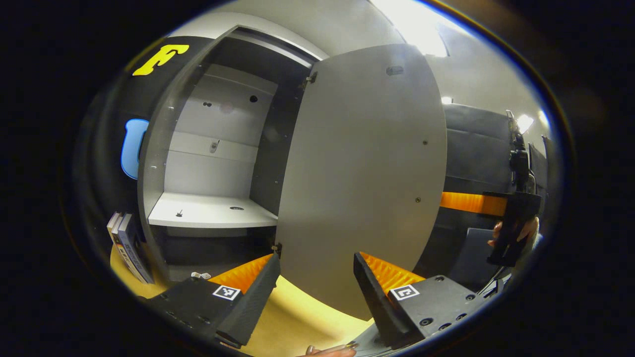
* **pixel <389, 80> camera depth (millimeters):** 239
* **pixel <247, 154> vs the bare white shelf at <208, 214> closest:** bare white shelf at <208, 214>
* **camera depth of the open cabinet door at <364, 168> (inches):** 11
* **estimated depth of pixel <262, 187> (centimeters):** 54
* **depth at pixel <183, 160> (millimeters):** 422
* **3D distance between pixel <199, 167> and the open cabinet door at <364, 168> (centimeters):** 56
